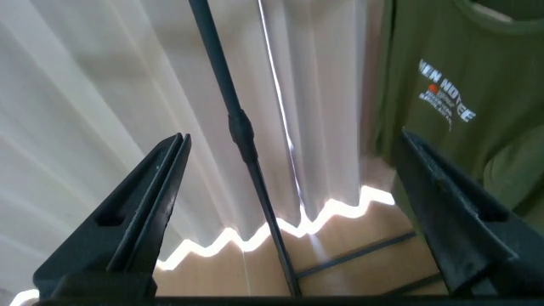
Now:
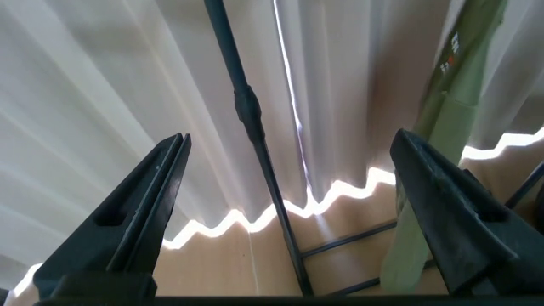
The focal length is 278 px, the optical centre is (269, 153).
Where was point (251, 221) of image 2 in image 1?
[245, 240]
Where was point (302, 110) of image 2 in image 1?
[293, 131]
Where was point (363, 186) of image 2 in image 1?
[356, 204]
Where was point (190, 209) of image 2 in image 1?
[184, 228]
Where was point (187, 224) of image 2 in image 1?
[181, 244]
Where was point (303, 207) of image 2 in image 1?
[296, 226]
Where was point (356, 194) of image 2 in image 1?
[349, 213]
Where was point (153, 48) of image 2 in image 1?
[152, 75]
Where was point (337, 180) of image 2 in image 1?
[331, 199]
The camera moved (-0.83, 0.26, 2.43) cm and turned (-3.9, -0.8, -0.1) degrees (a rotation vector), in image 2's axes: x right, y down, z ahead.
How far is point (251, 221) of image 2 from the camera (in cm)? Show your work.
Same point in image 1: (245, 240)
Lens distortion: small
Corrected for the turn = (245, 240) rotated by (3.9, 0.8, 0.1) degrees = (249, 220)
Parallax in x = 249 - 251 = -2 px, too small to triangulate
Depth: about 104.3 cm
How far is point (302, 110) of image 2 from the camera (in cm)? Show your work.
Same point in image 1: (293, 131)
Lens distortion: small
Corrected for the turn = (293, 131) rotated by (3.9, 0.8, 0.1) degrees = (297, 112)
Parallax in x = 297 - 302 = -5 px, too small to triangulate
Depth: about 69.9 cm
